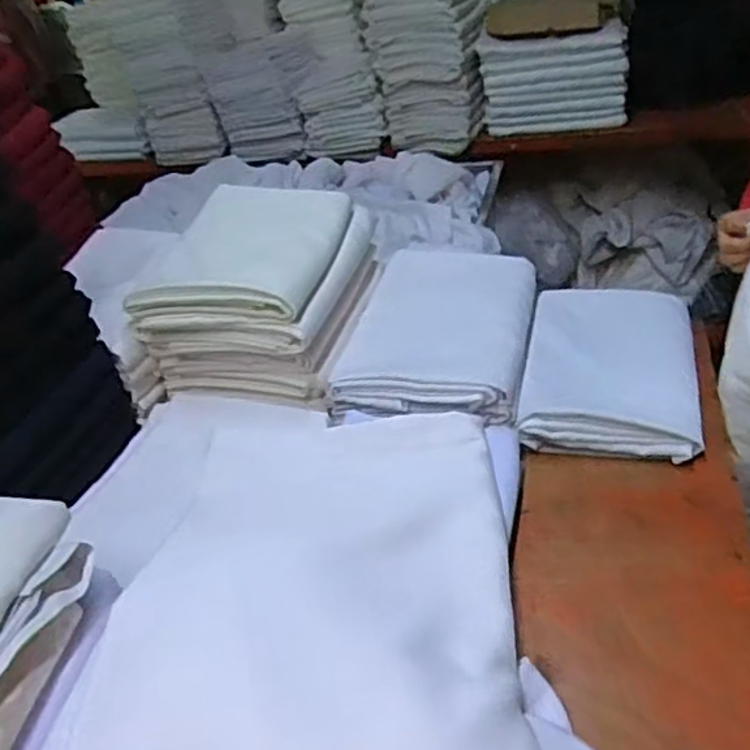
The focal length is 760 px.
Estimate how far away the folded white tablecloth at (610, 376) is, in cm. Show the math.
Endpoints: (520, 390), (699, 390)
Real size ≈ 26.4 cm
Size in the image = 699 - 520 = 179 px
Distance from the camera = focal length · real size / size in the image = 760 · 26.4 / 179 = 112.1 cm
